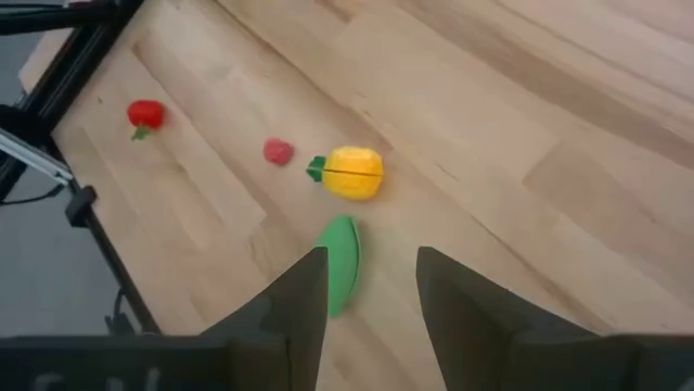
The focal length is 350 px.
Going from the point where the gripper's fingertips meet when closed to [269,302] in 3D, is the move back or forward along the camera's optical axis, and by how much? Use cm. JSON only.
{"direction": "back", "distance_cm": 4.0}

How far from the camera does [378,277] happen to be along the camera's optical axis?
1.052 ft

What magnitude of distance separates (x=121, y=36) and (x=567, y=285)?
0.66 metres

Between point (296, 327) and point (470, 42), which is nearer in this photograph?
point (296, 327)

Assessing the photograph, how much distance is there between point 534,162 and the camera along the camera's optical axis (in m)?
0.29

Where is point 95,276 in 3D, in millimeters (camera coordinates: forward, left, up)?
(474, 338, -107)

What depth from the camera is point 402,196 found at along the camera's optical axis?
0.33 metres

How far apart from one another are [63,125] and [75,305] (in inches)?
11.45

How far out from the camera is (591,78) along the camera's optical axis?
0.28 metres

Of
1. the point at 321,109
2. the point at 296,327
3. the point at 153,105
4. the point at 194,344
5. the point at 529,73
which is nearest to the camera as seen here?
the point at 194,344

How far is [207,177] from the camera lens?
1.385ft

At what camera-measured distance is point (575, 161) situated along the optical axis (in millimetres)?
278

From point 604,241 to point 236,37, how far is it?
44.6 centimetres

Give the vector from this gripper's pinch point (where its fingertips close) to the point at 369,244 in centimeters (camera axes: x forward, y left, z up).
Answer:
(22.0, -1.3, -2.6)

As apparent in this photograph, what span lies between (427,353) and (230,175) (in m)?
0.28

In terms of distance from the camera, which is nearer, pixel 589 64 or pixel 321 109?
pixel 589 64

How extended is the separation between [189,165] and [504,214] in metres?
0.36

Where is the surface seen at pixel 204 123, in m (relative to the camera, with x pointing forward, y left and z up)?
(0.440, 0.176, 0.093)

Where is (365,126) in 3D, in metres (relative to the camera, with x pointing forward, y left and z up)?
(0.351, -0.022, 0.071)

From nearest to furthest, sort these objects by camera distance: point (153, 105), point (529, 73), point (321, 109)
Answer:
point (529, 73) < point (321, 109) < point (153, 105)

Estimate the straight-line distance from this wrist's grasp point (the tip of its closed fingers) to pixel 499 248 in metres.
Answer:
0.21

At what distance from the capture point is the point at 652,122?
10.37 inches

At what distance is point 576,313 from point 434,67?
23.9cm

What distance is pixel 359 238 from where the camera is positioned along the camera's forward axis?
1.095ft

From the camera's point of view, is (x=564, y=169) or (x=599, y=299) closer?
(x=599, y=299)

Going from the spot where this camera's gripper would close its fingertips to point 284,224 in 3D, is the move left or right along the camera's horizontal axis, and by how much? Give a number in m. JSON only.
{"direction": "left", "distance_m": 0.073}

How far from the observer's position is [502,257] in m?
0.28
